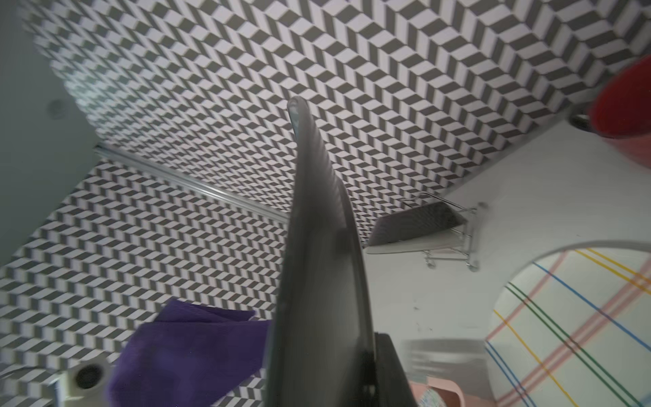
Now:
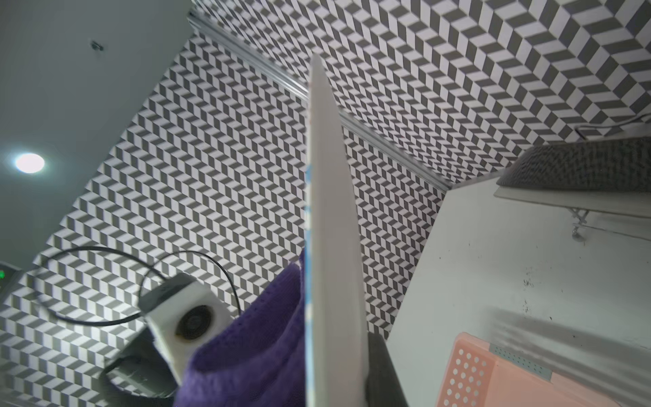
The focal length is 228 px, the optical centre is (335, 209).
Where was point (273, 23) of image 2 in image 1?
[184, 149]
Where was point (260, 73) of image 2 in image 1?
[175, 185]
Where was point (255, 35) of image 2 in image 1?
[168, 157]
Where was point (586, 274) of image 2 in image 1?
[439, 291]
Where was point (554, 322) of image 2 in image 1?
[433, 334]
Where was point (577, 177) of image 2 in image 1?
[394, 234]
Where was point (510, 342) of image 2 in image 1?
[415, 364]
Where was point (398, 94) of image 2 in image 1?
hidden
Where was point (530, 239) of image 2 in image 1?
[409, 275]
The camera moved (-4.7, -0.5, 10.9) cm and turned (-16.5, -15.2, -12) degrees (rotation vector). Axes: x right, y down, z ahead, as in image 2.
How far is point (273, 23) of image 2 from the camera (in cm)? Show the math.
Same point in image 1: (184, 149)
Lens distortion: small, but non-square pixels can throw off triangulation
Depth ≈ 55.0 cm
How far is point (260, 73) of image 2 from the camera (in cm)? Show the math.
Same point in image 1: (175, 185)
Lens distortion: small, but non-square pixels can throw off triangulation
Depth ≈ 67.8 cm
